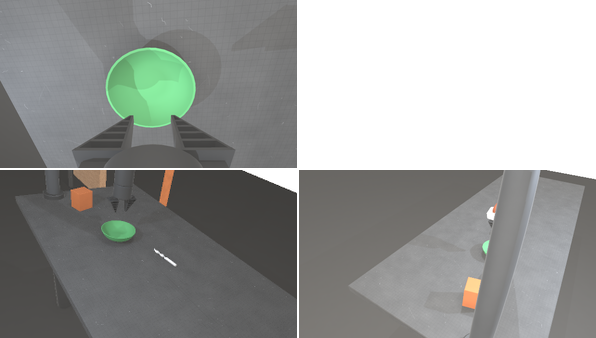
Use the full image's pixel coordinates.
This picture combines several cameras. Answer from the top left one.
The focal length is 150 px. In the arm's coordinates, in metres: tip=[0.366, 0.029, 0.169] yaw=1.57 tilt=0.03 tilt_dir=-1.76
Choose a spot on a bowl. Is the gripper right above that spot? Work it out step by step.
Bowl: at (150, 87)
Where the gripper would land: (153, 79)
Offset right in the image: about -0.005 m
Offset up in the image: about -0.014 m
Image right, in the arm's axes = (cos(yaw), sin(yaw)) = (cos(1.57), sin(1.57)) = (0.001, 1.000)
Image up, in the arm's axes = (-sin(yaw), cos(yaw)) = (-1.000, 0.001)
Move = offset right * image right + offset up * image up = -0.005 * (0.001, 1.000) + (-0.014) * (-1.000, 0.001) = (0.014, -0.005) m
Target = tip + move = (0.366, 0.029) + (0.014, -0.005) = (0.380, 0.024) m
Length of the move = sqrt(0.014^2 + (-0.005)^2) = 0.015 m
Lined up (within 0.02 m)? 0.015 < 0.02, so yes
